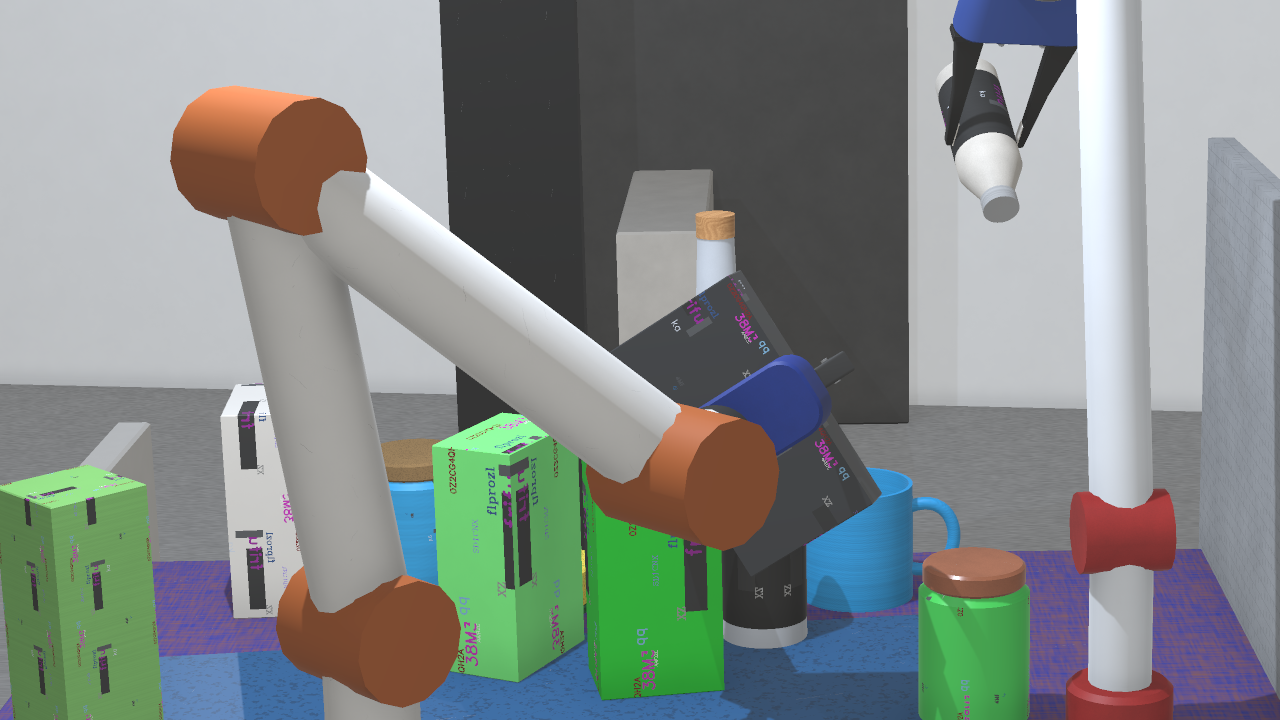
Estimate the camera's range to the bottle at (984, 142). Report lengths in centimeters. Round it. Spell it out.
two hundred eighteen centimetres
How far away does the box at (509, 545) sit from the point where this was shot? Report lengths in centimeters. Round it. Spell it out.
one hundred eighty-nine centimetres
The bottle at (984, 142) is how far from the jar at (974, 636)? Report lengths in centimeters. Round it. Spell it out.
fifty-six centimetres
